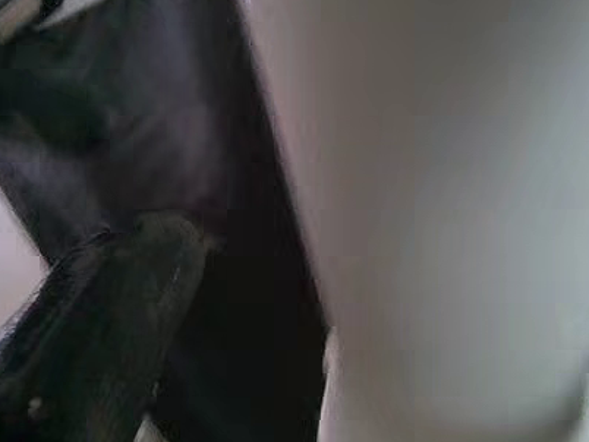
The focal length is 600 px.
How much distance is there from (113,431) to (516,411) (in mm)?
46

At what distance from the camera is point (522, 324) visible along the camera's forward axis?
2.43 inches

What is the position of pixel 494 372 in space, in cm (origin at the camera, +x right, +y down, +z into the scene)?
(2.2, 1.7, 6.5)

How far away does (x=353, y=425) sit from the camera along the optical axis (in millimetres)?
81

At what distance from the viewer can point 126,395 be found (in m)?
0.073

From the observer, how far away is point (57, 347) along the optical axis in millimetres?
65

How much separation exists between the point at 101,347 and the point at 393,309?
0.033 meters

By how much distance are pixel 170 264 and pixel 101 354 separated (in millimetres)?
21

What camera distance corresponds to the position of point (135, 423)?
75 millimetres

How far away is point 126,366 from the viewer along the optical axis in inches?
2.87

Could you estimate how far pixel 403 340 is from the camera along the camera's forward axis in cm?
6.5

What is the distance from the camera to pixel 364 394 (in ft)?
0.249

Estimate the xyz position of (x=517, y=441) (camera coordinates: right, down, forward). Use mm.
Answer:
(27, 26, 72)

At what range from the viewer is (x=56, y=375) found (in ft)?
0.209

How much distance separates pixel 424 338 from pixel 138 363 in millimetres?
35

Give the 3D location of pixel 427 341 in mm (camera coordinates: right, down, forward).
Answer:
(14, 13, 64)
